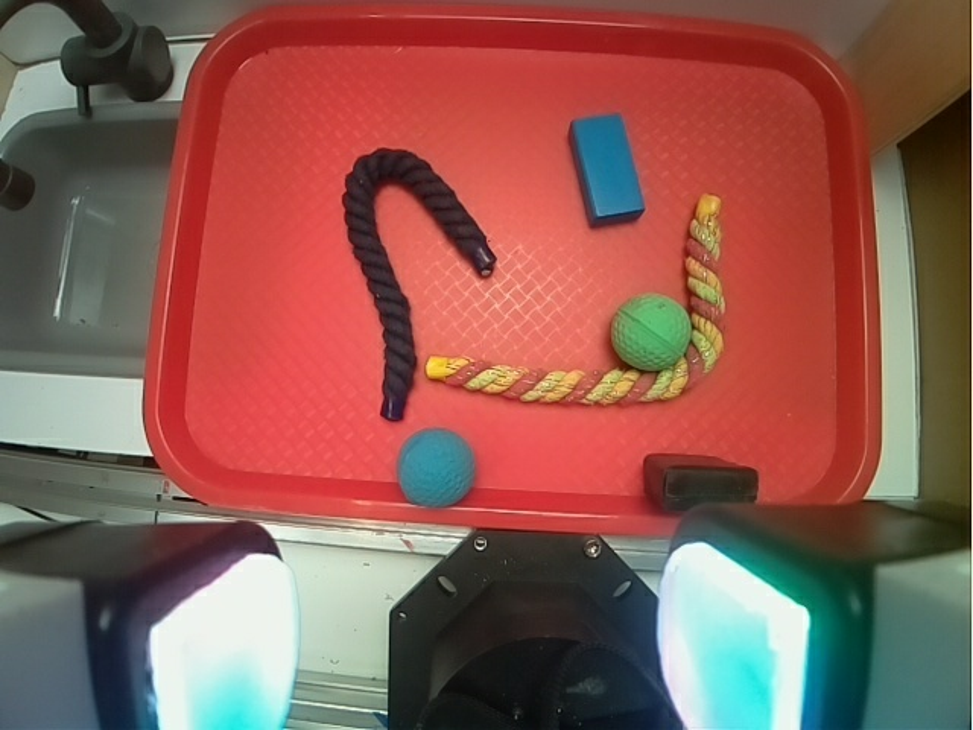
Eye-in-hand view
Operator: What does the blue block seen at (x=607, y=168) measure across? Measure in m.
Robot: It measures about 0.032 m.
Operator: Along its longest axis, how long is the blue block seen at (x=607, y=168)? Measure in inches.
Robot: It's 2.6 in long.
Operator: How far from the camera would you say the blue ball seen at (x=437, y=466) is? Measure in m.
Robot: That's 0.255 m.
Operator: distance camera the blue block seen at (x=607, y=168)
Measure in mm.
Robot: Roughly 285 mm from the viewpoint.
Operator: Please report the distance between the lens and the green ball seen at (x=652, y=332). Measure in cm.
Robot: It's roughly 25.2 cm from the lens.
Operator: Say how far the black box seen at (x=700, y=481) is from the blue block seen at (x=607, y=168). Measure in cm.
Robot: Looks like 17.9 cm.
